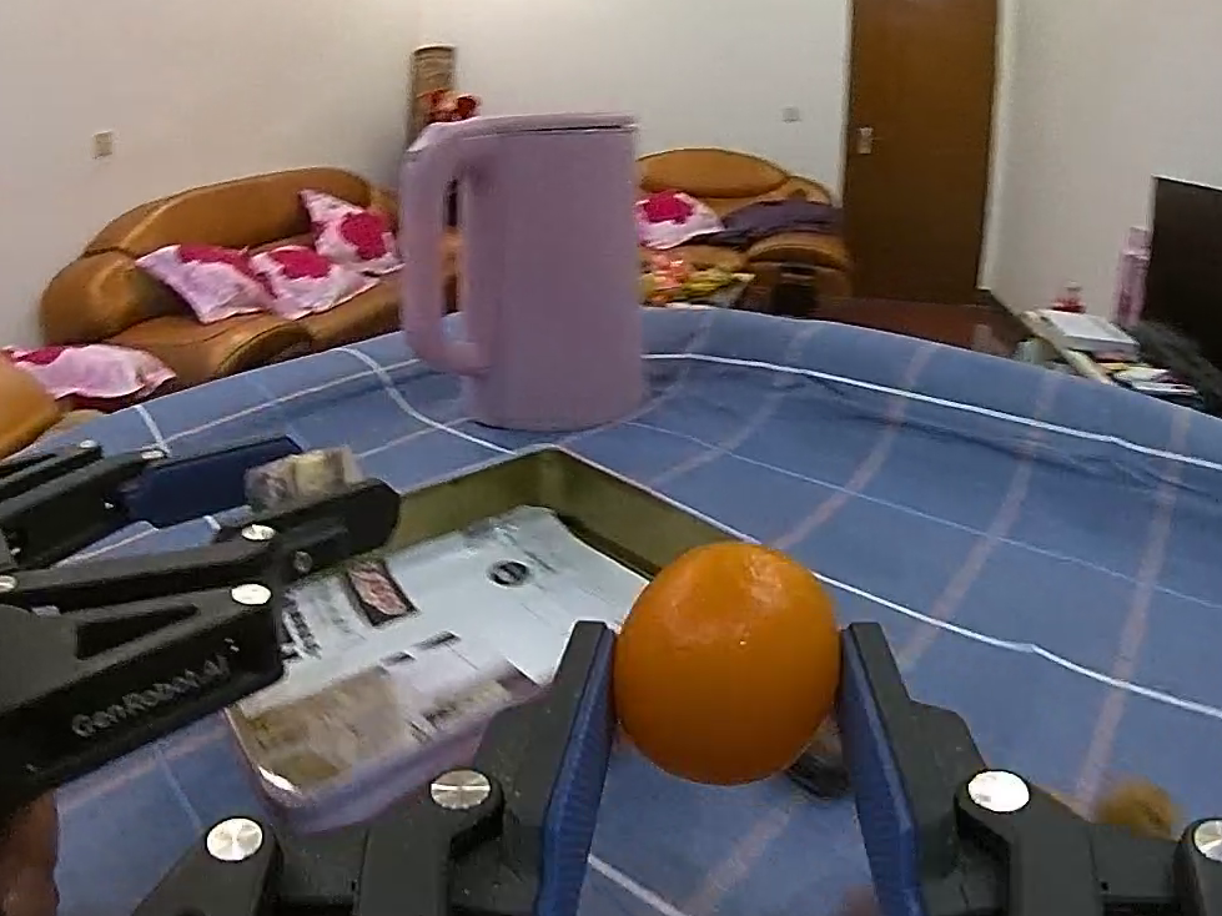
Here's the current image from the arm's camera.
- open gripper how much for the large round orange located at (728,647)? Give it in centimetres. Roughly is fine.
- That'd be about 3 cm.
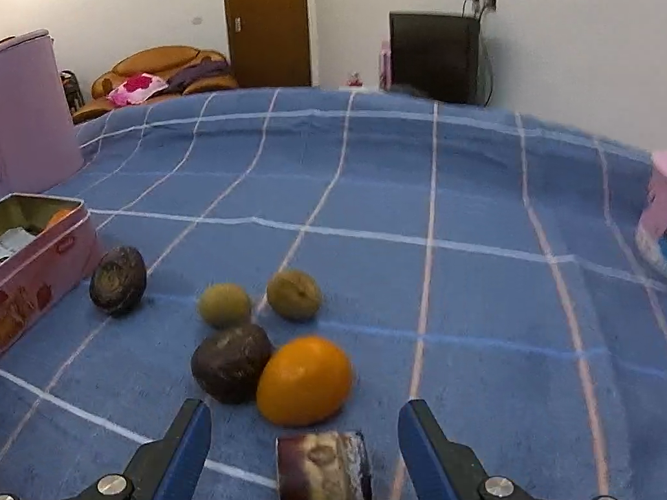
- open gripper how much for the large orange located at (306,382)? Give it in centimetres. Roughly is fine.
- That'd be about 3 cm.
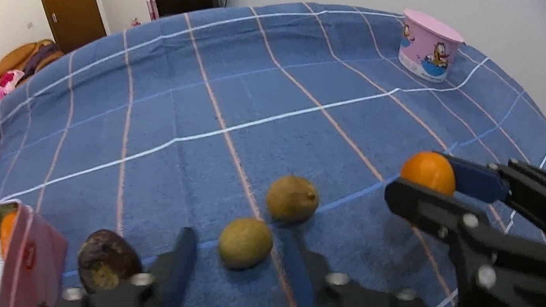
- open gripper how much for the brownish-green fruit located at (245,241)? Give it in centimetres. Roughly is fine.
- That'd be about 3 cm.
